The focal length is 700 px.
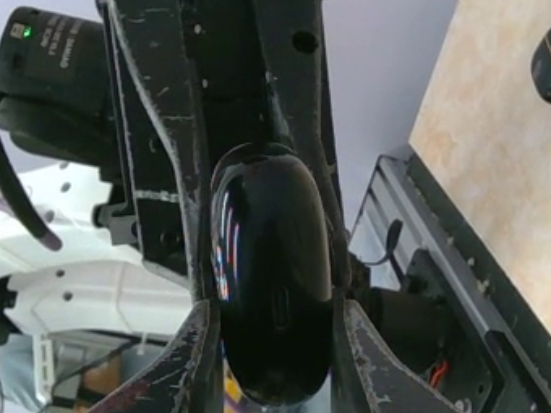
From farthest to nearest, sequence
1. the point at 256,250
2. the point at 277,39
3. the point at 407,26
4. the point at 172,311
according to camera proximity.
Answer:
the point at 407,26
the point at 172,311
the point at 277,39
the point at 256,250

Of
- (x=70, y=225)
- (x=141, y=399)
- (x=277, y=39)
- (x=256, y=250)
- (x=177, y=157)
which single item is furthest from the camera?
(x=70, y=225)

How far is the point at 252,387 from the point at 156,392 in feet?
0.142

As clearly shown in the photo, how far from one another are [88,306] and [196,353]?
0.424 metres

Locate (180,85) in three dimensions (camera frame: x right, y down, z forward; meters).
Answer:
(-0.026, -0.034, 0.196)

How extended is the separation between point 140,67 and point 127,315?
0.340 m

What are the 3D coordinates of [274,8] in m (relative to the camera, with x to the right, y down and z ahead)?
(0.000, -0.059, 0.210)

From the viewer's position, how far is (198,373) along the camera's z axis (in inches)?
3.99

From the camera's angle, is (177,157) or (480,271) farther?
(480,271)

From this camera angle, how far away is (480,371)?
1.581ft

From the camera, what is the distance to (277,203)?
0.131 metres

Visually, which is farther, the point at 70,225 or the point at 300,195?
the point at 70,225

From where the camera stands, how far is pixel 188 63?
20.1cm

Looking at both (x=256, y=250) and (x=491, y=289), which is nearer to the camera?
(x=256, y=250)

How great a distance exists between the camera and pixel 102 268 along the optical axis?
51.2 centimetres

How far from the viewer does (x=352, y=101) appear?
79.8 centimetres

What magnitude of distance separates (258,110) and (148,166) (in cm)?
3.9

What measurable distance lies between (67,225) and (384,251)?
411 mm

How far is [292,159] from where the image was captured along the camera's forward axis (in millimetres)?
139

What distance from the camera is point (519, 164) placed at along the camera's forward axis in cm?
51.1

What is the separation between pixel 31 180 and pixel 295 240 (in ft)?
1.089

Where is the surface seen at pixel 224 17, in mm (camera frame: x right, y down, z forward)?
(-16, -61, 226)

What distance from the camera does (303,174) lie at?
137 mm
